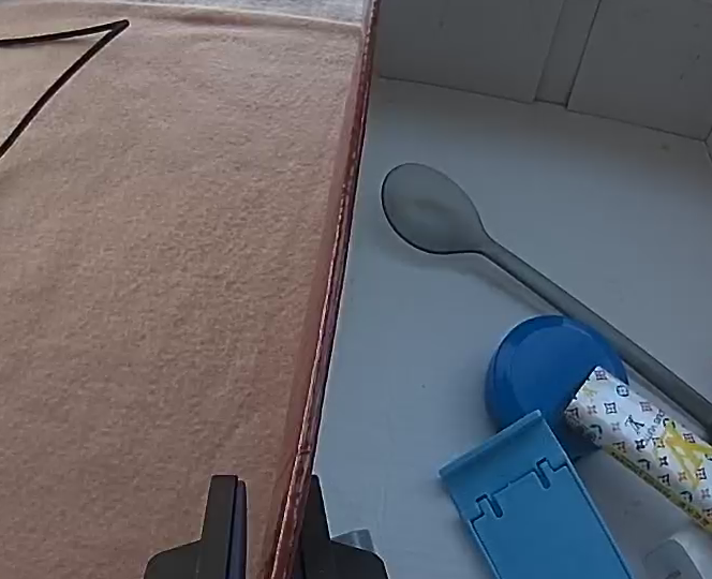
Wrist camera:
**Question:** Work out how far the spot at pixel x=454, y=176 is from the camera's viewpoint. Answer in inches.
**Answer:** 10.9

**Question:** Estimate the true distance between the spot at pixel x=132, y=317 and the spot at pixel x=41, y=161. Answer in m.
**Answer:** 0.099

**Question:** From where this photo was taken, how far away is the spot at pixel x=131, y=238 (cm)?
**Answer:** 24.2

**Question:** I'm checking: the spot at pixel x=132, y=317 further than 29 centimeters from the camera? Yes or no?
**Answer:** No

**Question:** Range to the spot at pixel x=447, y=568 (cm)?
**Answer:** 18.3

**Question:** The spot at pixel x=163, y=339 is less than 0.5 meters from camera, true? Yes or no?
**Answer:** Yes

